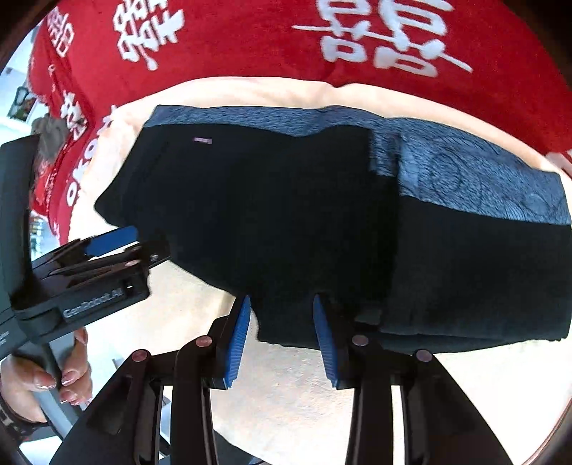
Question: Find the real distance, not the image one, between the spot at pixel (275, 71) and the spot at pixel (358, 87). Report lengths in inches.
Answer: Roughly 4.5 inches

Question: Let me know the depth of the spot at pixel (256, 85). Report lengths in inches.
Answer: Roughly 9.0 inches

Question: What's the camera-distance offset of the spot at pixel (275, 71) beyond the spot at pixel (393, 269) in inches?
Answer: Roughly 4.1 inches

